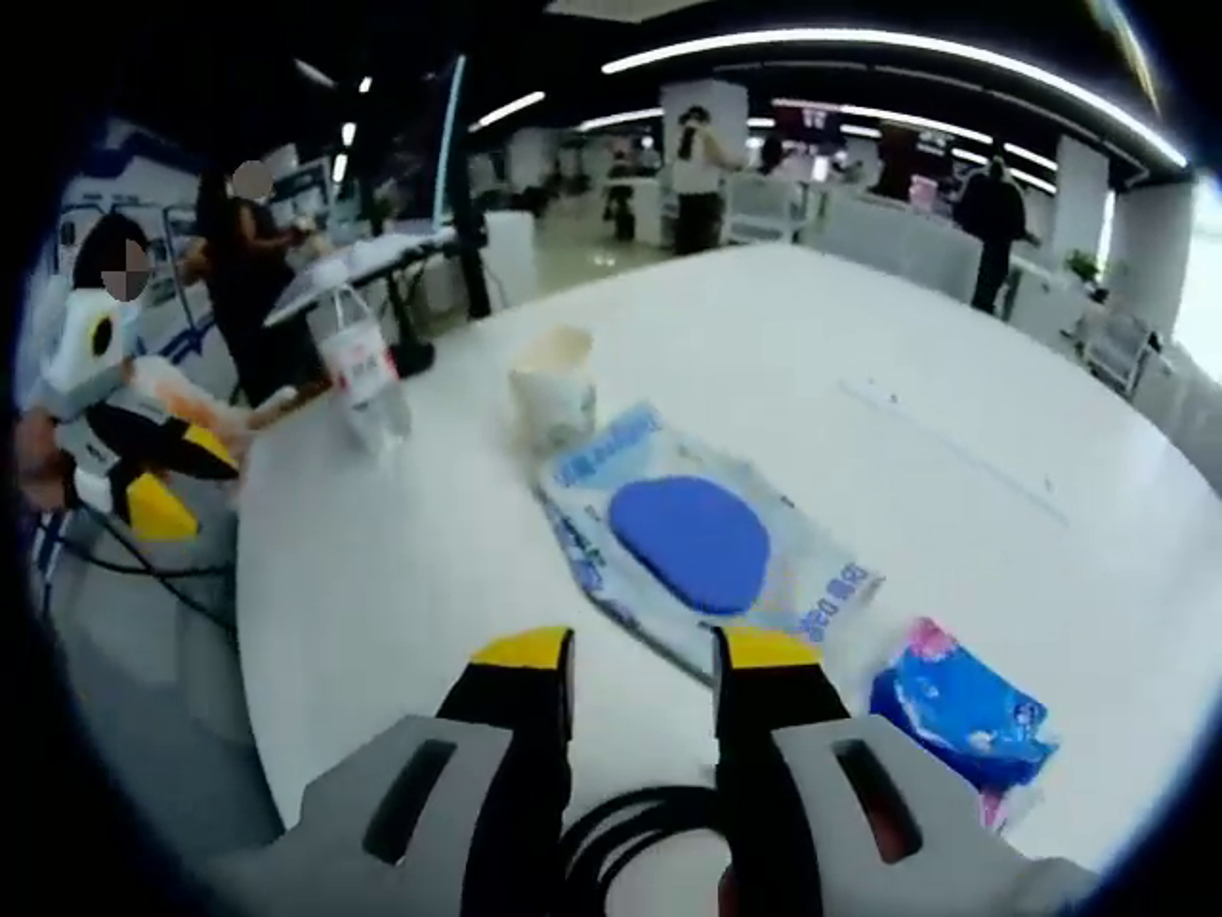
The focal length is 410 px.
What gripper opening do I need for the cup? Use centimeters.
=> 5.6 centimetres.
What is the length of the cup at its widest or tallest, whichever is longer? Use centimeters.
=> 8.8 centimetres.
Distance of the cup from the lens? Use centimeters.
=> 24.8 centimetres.
